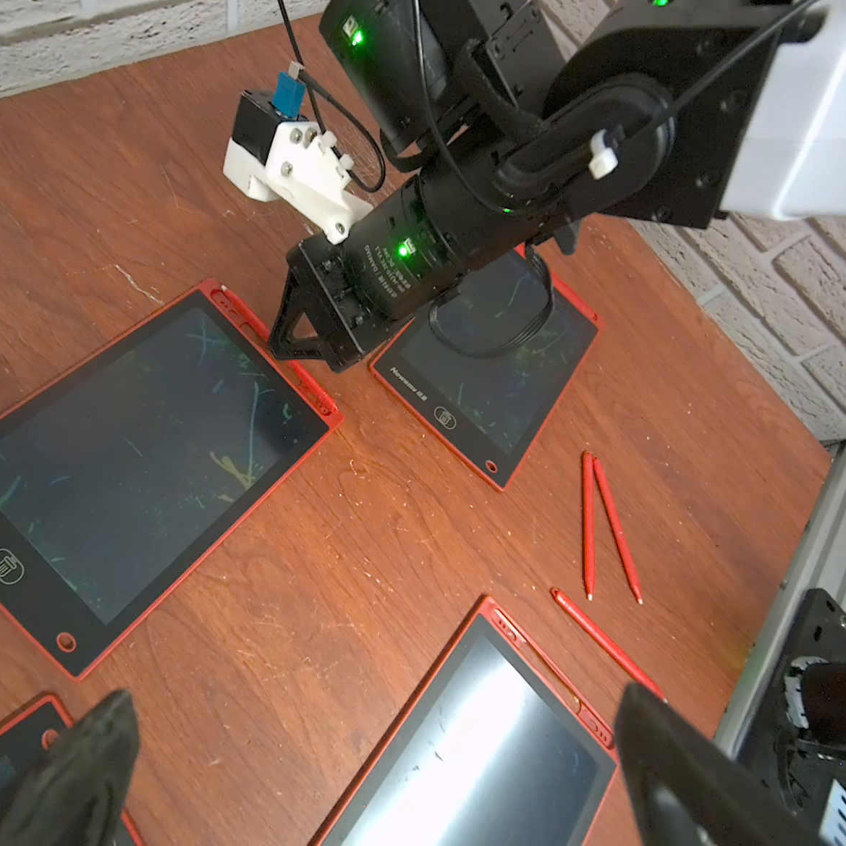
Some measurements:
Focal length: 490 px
(1) In this wrist-cam shot, is the tablet @ (81, 504) right of the fingers?
Solution: no
(2) lateral offset of the red stylus @ (588, 461) from the gripper fingers in centimetres? A rough figure will do. Digits only. Use signs: + is left.
Solution: -17
